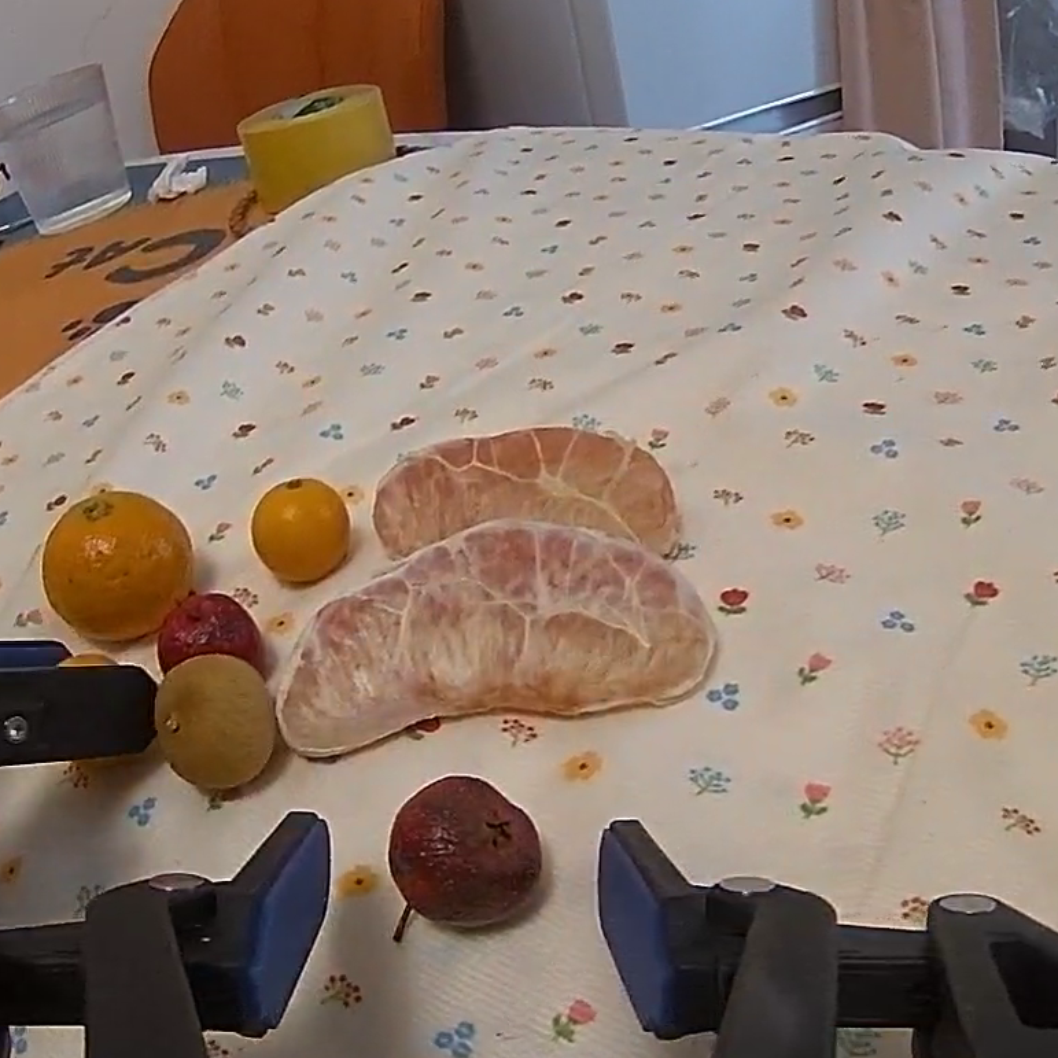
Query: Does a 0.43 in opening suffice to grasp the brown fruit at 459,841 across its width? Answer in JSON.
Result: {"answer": false}
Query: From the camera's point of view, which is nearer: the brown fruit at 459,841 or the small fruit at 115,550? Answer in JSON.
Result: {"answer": "brown fruit"}
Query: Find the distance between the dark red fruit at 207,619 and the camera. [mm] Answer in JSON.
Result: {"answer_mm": 223}
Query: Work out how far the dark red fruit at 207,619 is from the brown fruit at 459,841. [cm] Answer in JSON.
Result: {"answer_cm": 9.0}
